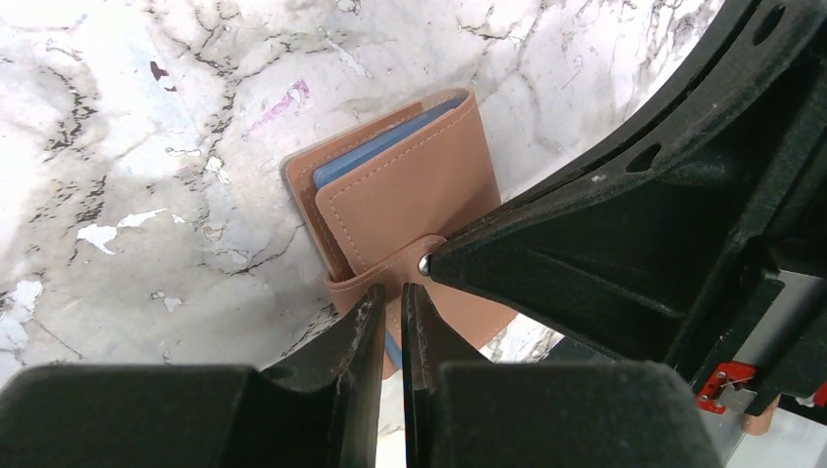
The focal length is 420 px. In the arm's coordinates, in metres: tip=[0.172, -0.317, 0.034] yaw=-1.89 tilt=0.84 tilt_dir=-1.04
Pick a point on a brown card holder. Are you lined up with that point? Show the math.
Brown card holder: pixel (383, 214)
Spot straight below the gripper: (364, 274)
Gap right in the picture ≈ -0.003 m
Gap up in the picture ≈ 0.028 m
Picture right, in the arm's axes = (cos(yaw), sin(yaw)) = (cos(-1.89), sin(-1.89)) = (-0.314, -0.949)
Picture up, in the arm's axes = (-sin(yaw), cos(yaw)) = (0.949, -0.314)
Move = gap right * picture right + gap up * picture up = -0.003 * (-0.314, -0.949) + 0.028 * (0.949, -0.314) = (0.028, -0.006) m
New position = tip + move = (0.172, -0.317) + (0.028, -0.006) = (0.200, -0.323) m
Length of the move = sqrt(0.028^2 + (-0.006)^2) = 0.029 m
Lined up (within 0.02 m)? 0.029 >= 0.02, so no
